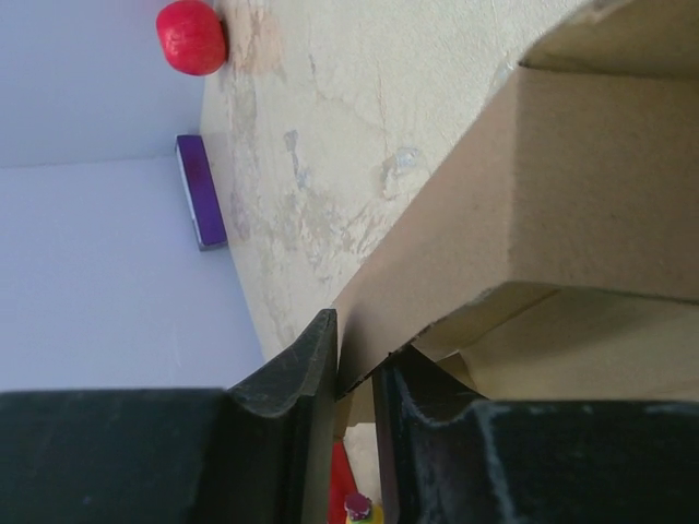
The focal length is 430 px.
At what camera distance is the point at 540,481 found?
30 mm

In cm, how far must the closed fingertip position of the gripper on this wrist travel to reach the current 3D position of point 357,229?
18.5

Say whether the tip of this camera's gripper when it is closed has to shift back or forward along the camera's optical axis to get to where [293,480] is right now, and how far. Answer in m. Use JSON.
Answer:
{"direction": "back", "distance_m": 0.089}

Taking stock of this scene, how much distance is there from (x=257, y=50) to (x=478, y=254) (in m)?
0.433

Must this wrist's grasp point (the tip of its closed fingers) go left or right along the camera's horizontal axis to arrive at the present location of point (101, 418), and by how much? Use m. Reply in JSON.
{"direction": "left", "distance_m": 0.018}

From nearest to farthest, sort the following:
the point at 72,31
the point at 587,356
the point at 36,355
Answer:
the point at 587,356, the point at 72,31, the point at 36,355

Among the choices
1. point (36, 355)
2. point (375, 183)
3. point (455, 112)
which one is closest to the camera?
point (455, 112)

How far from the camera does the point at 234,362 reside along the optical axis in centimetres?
68.8

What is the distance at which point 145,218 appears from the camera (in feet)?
2.340

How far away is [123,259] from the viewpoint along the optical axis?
680mm

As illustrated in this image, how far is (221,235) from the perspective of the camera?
70.3cm

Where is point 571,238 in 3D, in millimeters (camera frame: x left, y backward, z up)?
(-30, -59, 4)

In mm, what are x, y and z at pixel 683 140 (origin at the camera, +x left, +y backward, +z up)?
(-49, -64, 19)

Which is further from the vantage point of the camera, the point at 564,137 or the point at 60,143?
the point at 60,143

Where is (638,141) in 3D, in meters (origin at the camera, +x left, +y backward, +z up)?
(-0.042, -0.064, 0.019)

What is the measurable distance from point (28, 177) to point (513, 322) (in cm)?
76.4

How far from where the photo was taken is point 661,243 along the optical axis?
0.060 metres

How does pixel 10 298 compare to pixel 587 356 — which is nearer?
pixel 587 356

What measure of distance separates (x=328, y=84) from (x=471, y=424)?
323 mm

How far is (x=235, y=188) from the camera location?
0.602 meters

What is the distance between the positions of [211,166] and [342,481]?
512 mm

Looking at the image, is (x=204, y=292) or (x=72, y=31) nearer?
(x=72, y=31)

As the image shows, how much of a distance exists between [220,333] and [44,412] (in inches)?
27.51

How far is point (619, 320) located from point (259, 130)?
40.5 centimetres

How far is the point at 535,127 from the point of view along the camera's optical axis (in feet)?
0.208

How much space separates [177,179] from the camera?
755 millimetres

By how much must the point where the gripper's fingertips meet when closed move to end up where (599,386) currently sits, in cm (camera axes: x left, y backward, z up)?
(-10.2, -2.8, -3.1)
